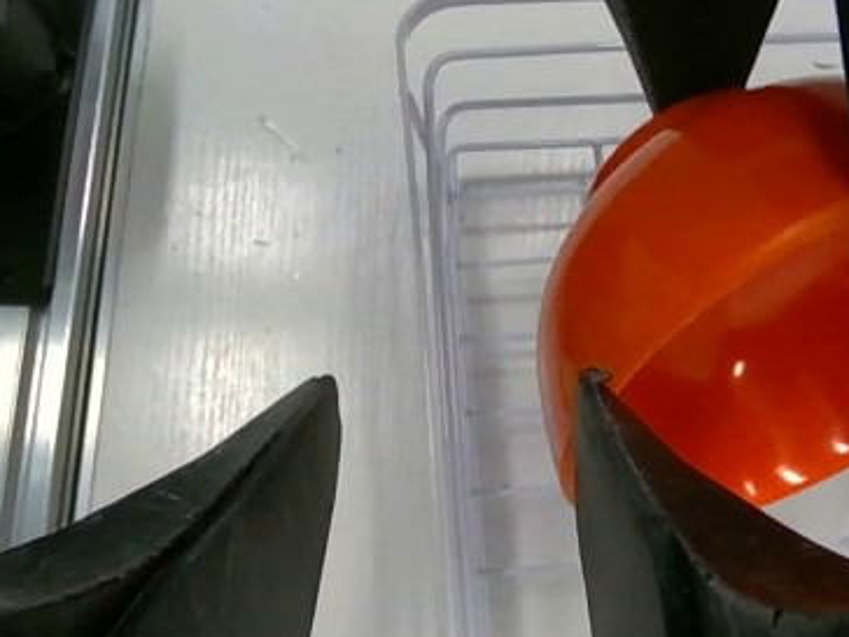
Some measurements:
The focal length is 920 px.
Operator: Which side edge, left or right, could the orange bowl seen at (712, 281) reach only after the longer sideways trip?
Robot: Left
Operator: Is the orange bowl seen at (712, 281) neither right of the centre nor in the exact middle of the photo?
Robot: No
